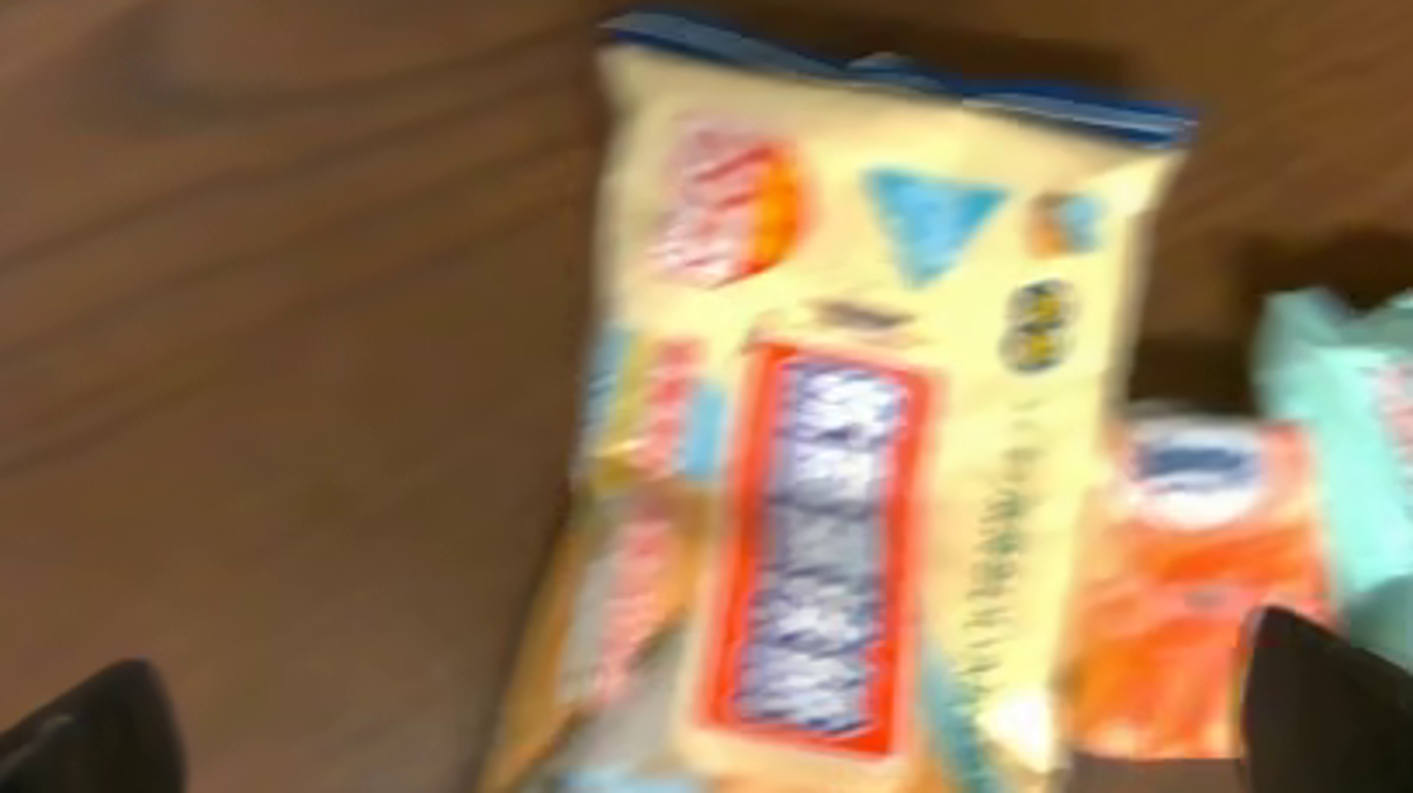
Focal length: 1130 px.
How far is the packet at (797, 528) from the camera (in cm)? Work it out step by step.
True size ≈ 10.9 cm
Edges: (573, 484), (1066, 581)
Size in the image = √((1066 − 573)² + (581 − 484)²) = 502 px
Depth = focal length × true size / size in the image = 1130 × 10.9 / 502 = 24.5 cm
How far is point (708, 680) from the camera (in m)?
0.232
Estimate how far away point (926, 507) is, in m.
0.243
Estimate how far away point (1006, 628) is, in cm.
24.0
